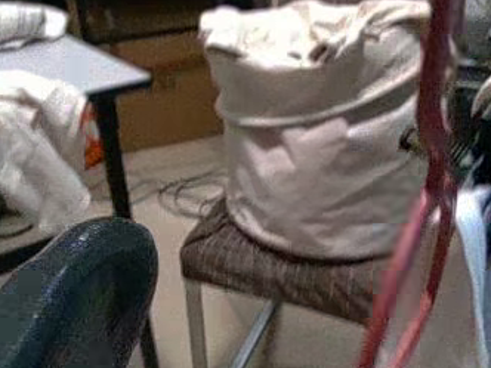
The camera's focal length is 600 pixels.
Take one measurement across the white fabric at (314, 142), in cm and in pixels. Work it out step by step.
Actual span ≈ 42.4 cm
Endpoints: (314, 0), (314, 257)
Span in the image = 257 − 0 = 257 px
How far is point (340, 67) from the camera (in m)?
0.823
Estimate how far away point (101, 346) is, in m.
0.081
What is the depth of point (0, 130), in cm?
70.6
